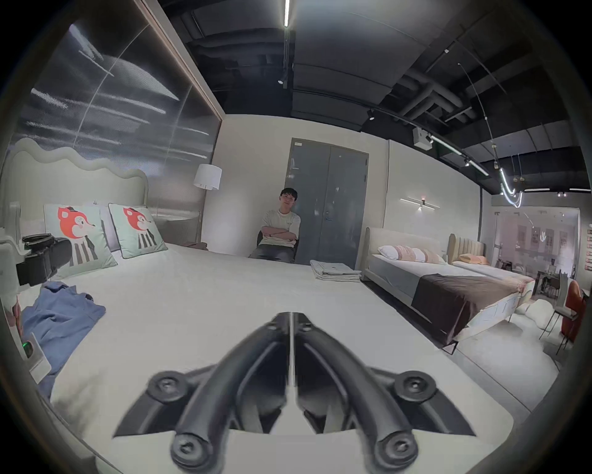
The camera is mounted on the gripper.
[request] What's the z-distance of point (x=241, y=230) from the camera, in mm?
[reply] 2801 mm
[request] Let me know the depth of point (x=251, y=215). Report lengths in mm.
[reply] 2801 mm
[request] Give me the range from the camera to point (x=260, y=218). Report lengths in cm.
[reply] 281.9 cm
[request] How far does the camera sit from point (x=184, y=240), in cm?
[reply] 225.6 cm
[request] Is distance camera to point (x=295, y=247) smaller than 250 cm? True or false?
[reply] true
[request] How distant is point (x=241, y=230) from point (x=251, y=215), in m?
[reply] 0.301 m
